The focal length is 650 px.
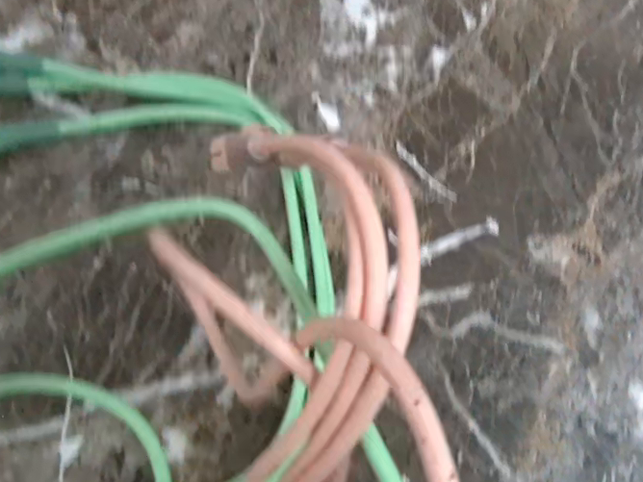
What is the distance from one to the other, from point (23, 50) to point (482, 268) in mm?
164

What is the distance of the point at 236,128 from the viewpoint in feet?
0.75

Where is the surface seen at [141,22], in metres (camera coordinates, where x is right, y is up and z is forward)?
(-0.058, 0.068, 0.250)

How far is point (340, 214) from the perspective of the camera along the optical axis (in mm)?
216

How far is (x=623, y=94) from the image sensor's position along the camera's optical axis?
0.24m

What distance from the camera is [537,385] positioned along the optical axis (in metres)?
0.19

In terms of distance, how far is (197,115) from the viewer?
22.9 centimetres

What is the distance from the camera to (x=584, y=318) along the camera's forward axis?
19.8 cm

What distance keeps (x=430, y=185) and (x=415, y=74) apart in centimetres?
4.4

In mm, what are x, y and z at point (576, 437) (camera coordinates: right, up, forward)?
(77, -56, 180)

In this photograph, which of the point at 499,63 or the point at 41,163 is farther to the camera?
the point at 499,63

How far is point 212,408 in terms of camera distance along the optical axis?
0.610 ft

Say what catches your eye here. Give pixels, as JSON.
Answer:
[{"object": "pink cable", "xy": [445, 481]}]

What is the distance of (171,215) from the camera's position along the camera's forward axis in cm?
21.4

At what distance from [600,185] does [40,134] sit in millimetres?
182

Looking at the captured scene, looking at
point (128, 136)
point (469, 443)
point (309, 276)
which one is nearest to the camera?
point (469, 443)

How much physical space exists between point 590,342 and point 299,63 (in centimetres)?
13.6

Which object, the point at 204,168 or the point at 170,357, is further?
the point at 204,168
